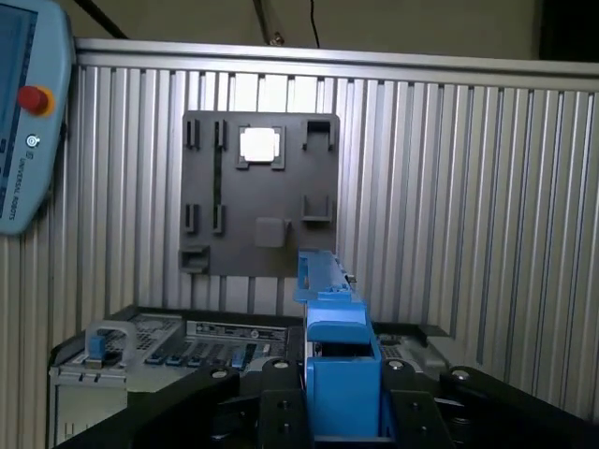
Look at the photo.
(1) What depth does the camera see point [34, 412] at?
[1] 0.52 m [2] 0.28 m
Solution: [1]
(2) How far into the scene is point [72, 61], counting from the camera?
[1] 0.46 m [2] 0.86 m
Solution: [1]
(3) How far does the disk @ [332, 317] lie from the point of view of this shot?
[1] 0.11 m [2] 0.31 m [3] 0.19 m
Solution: [1]
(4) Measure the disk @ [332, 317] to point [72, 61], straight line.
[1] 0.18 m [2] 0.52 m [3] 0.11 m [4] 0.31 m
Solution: [2]
